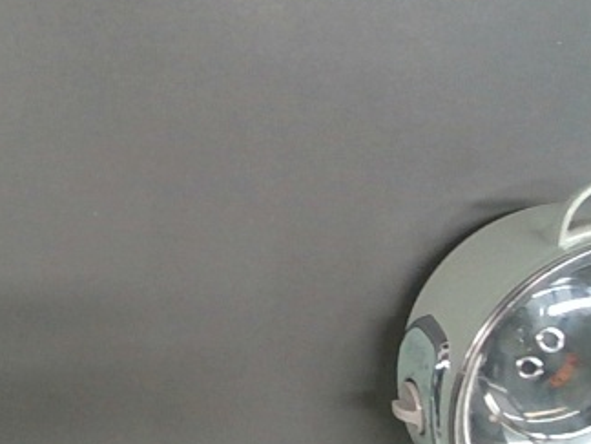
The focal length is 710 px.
[request] How much distance separates the camera from point (323, 287) in mm? Number only.
[reply] 593
[request] Along the viewing direction, how far away is point (179, 391) in mm? Number only.
[reply] 591
[request] Based on this photo, what's the distance between point (489, 132) and point (287, 190) in mm? Number only.
[reply] 167
